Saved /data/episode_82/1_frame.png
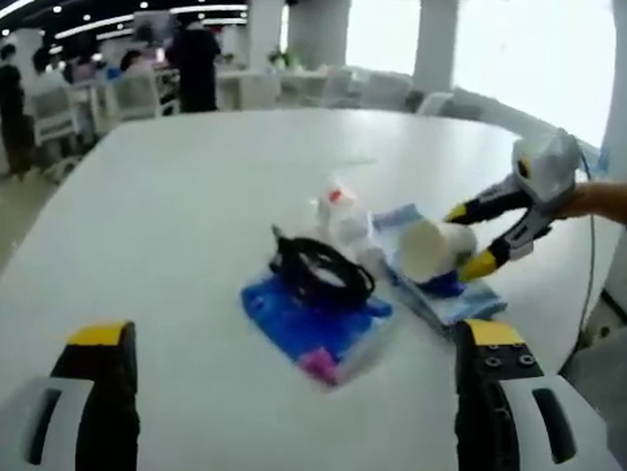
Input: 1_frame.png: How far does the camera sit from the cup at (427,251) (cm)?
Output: 26.0 cm.
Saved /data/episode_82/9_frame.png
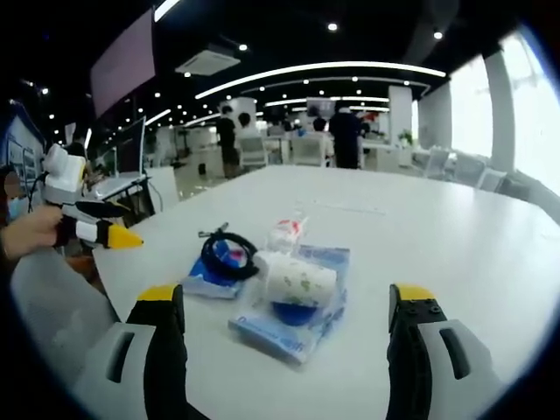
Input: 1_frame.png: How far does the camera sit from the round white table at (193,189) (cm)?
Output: 44.7 cm.
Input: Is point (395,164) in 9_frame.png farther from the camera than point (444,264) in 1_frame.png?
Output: Yes.
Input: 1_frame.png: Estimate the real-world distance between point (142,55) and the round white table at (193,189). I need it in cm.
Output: 246.7 cm.
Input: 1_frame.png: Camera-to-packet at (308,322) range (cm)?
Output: 24.4 cm.
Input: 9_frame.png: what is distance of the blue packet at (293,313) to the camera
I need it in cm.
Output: 21.7 cm.
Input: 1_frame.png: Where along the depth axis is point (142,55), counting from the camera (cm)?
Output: 178.6 cm.
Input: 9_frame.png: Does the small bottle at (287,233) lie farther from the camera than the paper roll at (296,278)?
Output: Yes.
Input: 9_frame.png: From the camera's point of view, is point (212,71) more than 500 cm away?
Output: No.
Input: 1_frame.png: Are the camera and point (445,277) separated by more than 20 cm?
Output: Yes.
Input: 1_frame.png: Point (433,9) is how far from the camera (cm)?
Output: 209.9 cm.
